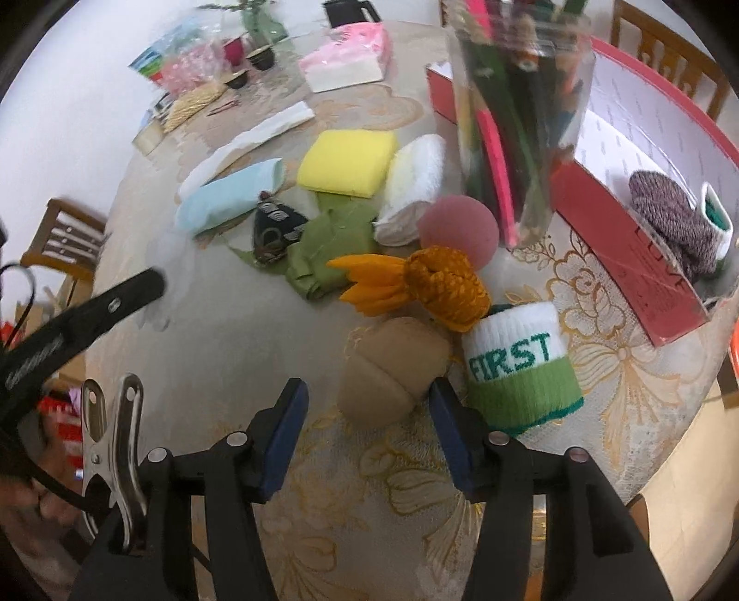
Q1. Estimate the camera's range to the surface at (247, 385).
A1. roughly 17.0 cm

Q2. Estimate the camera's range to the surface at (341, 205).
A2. roughly 18.0 cm

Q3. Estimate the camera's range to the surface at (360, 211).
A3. roughly 17.7 cm

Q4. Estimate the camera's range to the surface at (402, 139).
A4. roughly 21.3 cm

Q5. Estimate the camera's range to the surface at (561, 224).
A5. roughly 15.0 cm

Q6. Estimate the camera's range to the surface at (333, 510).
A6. roughly 12.9 cm

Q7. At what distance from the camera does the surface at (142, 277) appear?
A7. roughly 12.2 cm

